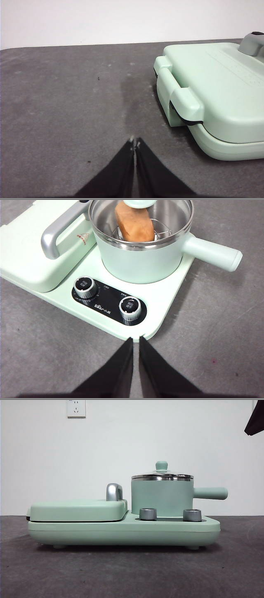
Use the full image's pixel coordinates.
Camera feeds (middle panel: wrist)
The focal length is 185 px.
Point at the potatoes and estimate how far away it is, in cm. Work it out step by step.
Pixel: (134, 223)
Edge pixels: (119, 227), (148, 216)
Span in the image = √((148 − 119)² + (227 − 216)²) = 31 px
Physical span ≈ 4.8 cm
Distance from the camera = focal length × physical span / span in the image = 185 × 4.8 / 31 = 28.6 cm
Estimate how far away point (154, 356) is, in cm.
9.3
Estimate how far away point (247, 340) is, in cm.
31.9
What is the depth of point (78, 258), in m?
0.342
